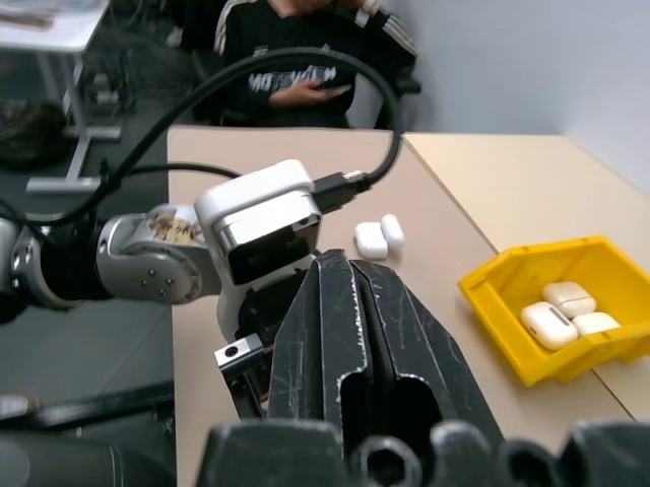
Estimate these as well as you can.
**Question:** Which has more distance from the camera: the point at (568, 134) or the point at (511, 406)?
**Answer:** Looks like the point at (568, 134).

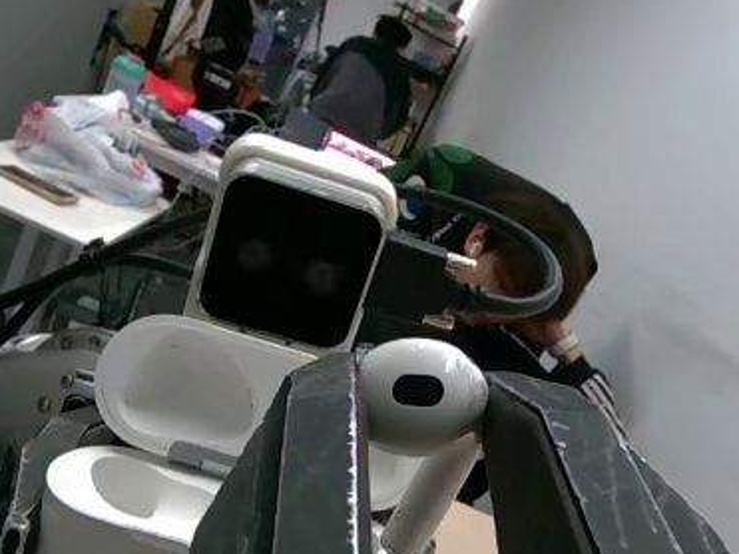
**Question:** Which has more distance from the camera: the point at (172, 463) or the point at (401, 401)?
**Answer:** Looks like the point at (172, 463).

